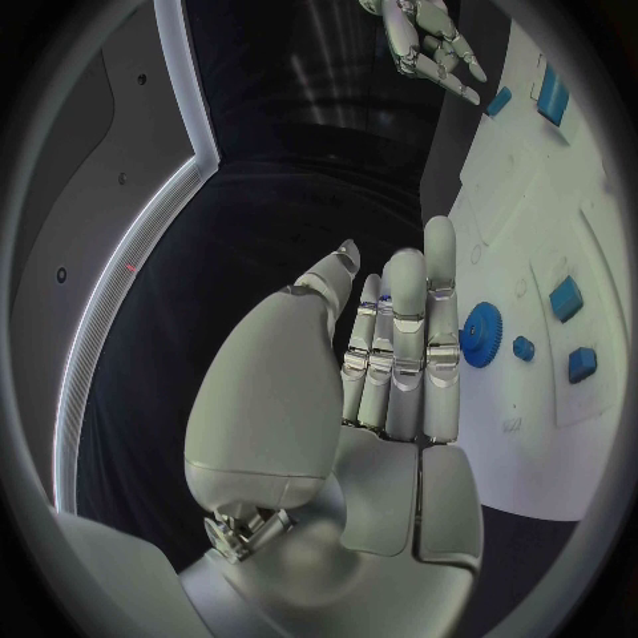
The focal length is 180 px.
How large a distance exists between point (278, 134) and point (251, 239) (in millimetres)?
738

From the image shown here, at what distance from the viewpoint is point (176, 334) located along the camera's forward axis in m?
0.775

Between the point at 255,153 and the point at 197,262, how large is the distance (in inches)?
35.25

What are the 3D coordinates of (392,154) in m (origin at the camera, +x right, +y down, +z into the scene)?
(0.439, -0.820, 0.893)

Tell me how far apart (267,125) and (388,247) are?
3.676 ft

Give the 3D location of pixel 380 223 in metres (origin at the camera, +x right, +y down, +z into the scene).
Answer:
(0.320, -0.420, 0.903)

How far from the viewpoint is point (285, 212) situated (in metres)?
0.973

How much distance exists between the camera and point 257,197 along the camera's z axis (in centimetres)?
105.0

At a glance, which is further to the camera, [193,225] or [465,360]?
[193,225]

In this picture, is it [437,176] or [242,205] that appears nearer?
[437,176]

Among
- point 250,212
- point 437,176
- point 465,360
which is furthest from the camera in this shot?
point 250,212

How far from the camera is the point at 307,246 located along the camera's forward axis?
876mm

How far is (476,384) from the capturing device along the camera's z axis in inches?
6.34

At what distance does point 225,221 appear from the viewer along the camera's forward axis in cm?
100.8

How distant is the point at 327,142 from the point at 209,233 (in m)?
0.911

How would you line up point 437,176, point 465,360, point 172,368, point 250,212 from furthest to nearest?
point 250,212 → point 172,368 → point 437,176 → point 465,360

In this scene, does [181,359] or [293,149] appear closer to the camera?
[181,359]

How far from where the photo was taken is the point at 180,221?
43.41 inches

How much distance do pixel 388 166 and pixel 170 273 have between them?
4.936 ft

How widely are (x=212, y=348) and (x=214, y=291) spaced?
24.6 cm

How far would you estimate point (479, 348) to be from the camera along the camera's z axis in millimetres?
152

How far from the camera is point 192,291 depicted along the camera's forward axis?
851 mm

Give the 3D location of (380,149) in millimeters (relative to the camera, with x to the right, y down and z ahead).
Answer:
(366, -848, 900)
